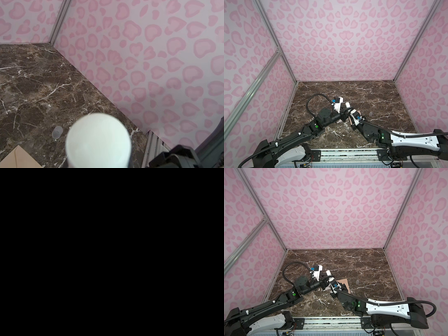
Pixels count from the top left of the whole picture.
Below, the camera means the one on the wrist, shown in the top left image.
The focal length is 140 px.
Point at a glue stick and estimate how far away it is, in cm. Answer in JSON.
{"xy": [97, 144], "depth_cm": 5.7}
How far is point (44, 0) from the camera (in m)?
0.666
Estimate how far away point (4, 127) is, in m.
0.358
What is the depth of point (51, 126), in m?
0.429
